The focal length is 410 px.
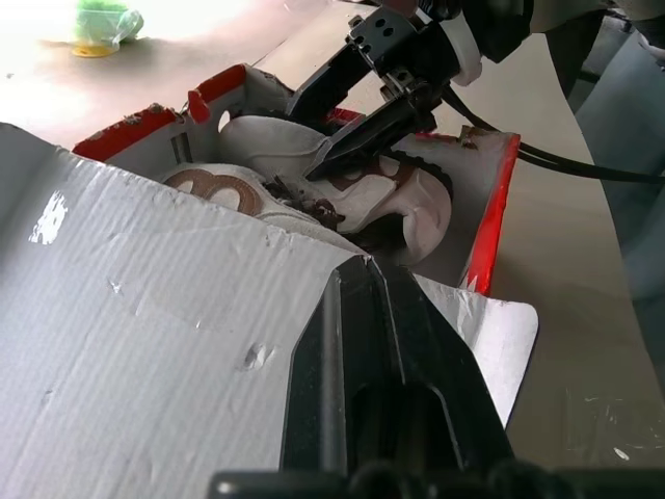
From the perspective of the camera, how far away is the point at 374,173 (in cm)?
22.6

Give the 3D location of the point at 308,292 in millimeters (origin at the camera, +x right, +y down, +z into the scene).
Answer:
(-8, 14, 135)

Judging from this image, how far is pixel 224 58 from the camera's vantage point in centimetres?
48.7

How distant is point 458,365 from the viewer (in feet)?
0.20

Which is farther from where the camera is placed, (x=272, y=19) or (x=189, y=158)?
(x=272, y=19)

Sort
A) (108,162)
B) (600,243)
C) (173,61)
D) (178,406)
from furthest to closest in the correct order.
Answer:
1. (173,61)
2. (600,243)
3. (108,162)
4. (178,406)

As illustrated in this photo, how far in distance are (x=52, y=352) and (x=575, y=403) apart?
230 millimetres

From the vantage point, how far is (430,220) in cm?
21.6

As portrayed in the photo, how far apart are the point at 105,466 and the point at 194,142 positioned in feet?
0.56

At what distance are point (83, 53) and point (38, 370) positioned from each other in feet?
1.49

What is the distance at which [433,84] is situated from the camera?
215 mm

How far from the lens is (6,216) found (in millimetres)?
154

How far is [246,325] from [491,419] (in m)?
0.09

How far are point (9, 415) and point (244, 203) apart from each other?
0.11 meters

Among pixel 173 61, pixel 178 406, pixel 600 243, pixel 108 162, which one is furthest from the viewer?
pixel 173 61

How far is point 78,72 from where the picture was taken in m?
0.43

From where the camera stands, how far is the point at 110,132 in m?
0.19

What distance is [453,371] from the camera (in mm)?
60

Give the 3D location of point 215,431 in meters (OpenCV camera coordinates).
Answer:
(-0.035, 0.054, 0.121)

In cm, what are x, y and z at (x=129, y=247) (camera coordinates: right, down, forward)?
(-7.5, -0.1, 14.9)

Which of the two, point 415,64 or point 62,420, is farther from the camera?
point 415,64

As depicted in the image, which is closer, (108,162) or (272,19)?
(108,162)

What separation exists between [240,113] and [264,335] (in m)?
0.17
